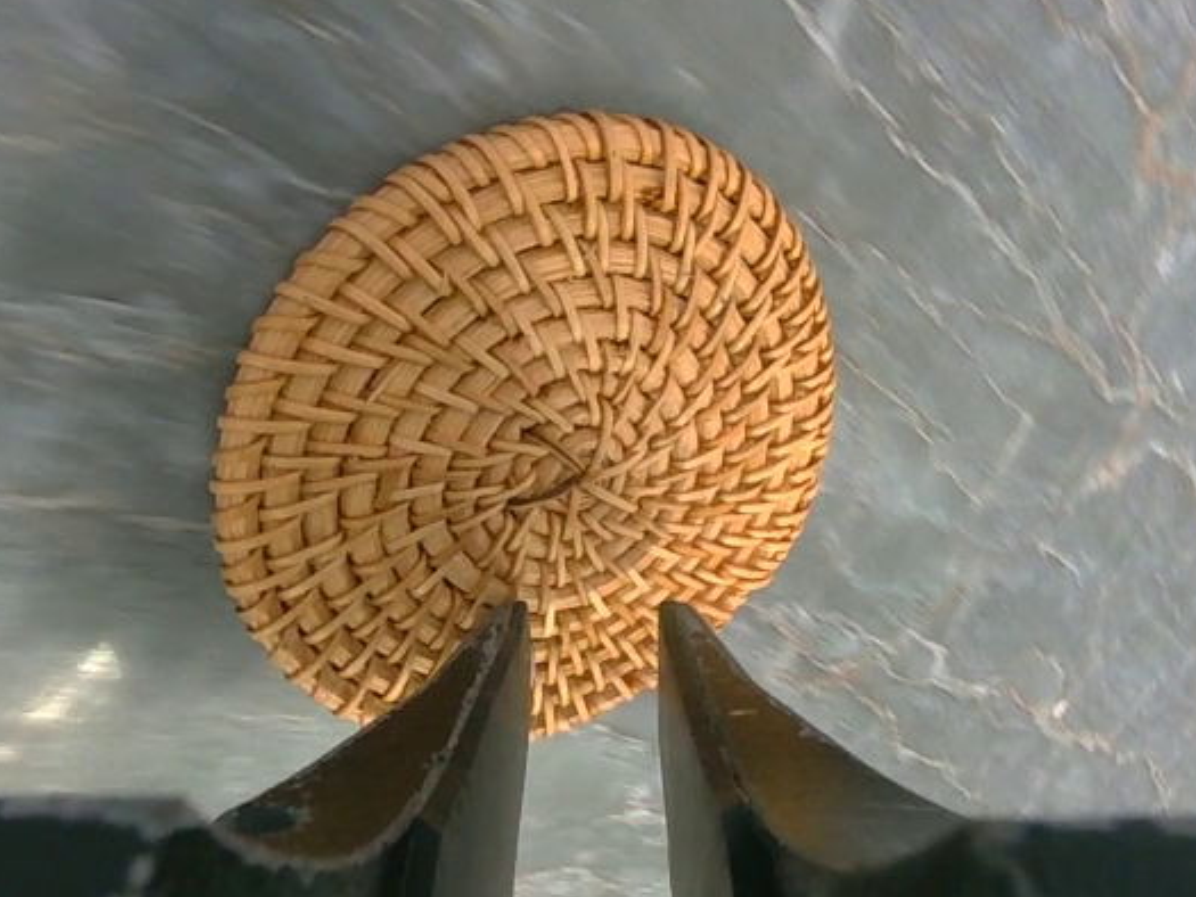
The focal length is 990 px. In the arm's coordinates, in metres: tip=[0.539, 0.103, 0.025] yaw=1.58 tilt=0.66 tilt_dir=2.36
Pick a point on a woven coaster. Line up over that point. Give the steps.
Woven coaster: pixel (525, 426)
Spot straight below the gripper: (577, 609)
Error right in the image ≈ -0.008 m
Error up in the image ≈ 0.031 m
Image right, in the arm's axes = (cos(yaw), sin(yaw)) = (cos(1.58), sin(1.58)) = (-0.009, 1.000)
Image up, in the arm's axes = (-sin(yaw), cos(yaw)) = (-1.000, -0.009)
Move = error right × image right + error up × image up = -0.008 × (-0.009, 1.000) + 0.031 × (-1.000, -0.009) = (-0.031, -0.008) m
New position = tip + move = (0.539, 0.103) + (-0.031, -0.008) = (0.508, 0.095) m
Length of the move = √((-0.031)² + (-0.008)²) = 0.032 m
Lined up before the move (within 0.02 m)? 0.032 ≥ 0.02, so no
